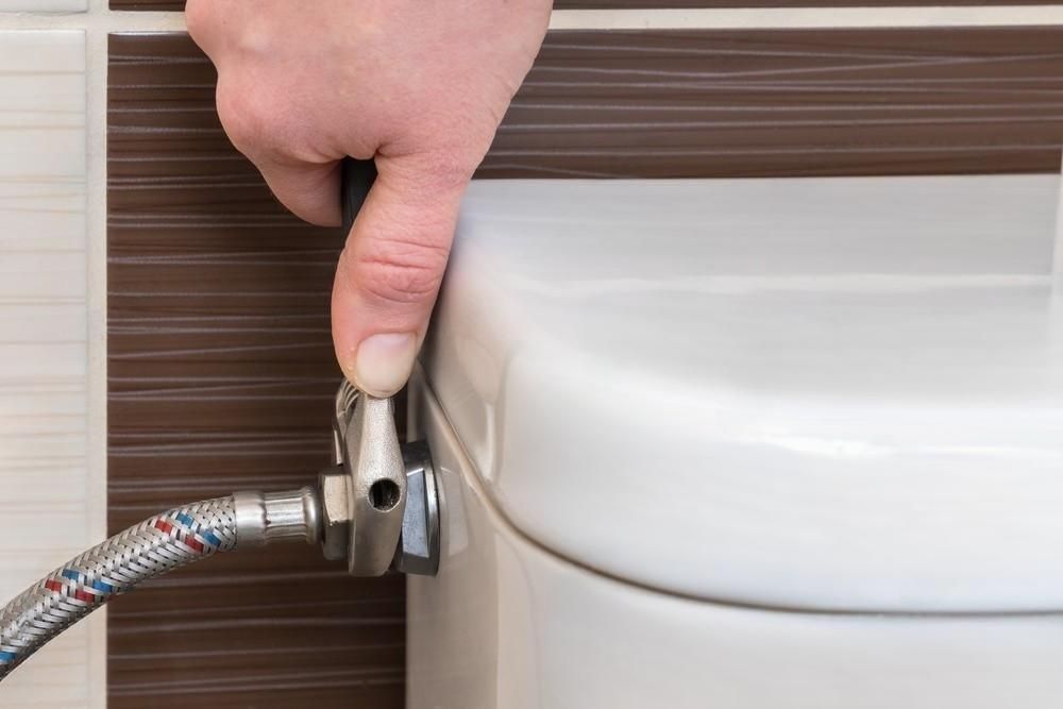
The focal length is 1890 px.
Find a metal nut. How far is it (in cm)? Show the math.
Pixel: (335, 513)
Opposite edges: (335, 468), (336, 560)
Size in the image = √((336 − 335)² + (560 − 468)²) = 92 px
Actual size ≈ 2.2 cm
Depth = focal length × actual size ÷ size in the image = 1890 × 2.2 ÷ 92 = 45.2 cm
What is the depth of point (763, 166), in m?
0.614
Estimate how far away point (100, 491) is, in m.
0.603
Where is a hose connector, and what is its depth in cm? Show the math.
Pixel: (277, 517)
Opposite edges: (236, 519), (320, 515)
Size in the image = √((320 − 236)² + (519 − 515)²) = 84 px
Actual size ≈ 2.1 cm
Depth = focal length × actual size ÷ size in the image = 1890 × 2.1 ÷ 84 = 47.2 cm
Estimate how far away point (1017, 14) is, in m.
0.616
